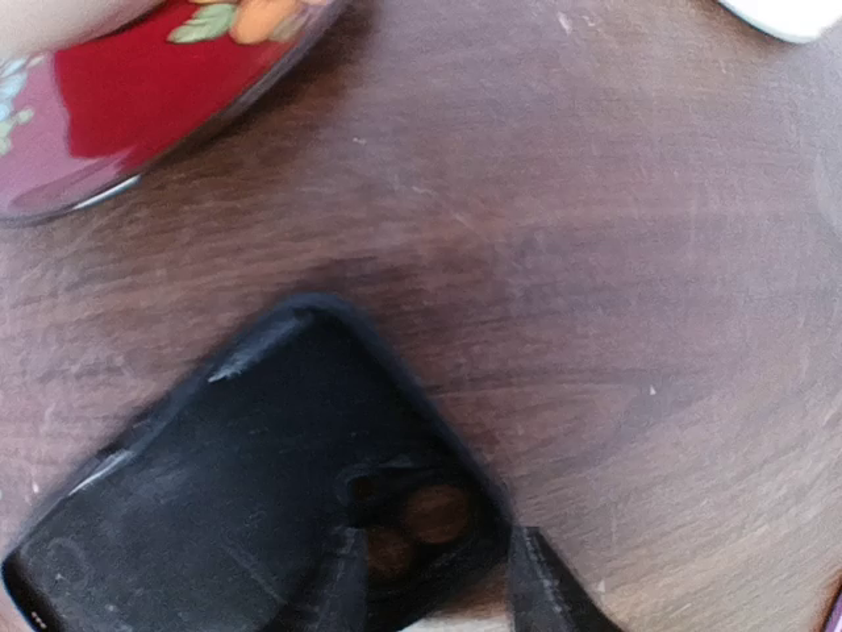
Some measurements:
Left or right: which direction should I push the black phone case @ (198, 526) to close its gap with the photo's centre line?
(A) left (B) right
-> B
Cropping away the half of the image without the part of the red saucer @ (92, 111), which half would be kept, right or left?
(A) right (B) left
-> B
